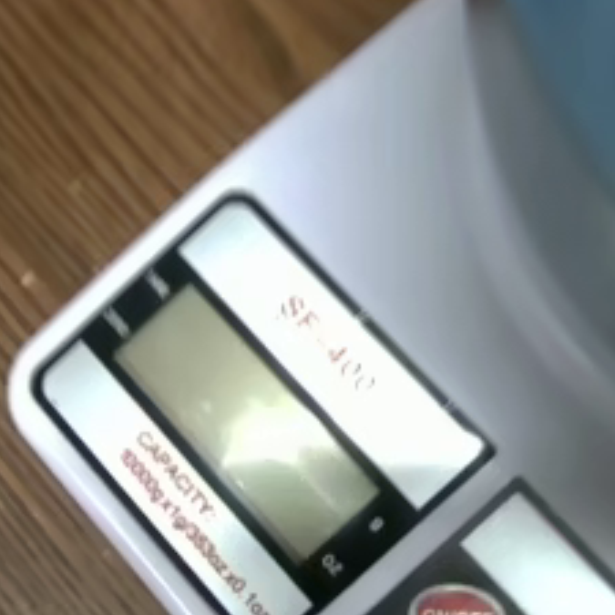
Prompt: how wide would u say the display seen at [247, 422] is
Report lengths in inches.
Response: 0.8 in

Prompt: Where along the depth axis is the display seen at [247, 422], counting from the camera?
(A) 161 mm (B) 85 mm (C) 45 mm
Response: A

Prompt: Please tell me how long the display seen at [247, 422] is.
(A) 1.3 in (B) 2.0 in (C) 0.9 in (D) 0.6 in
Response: B

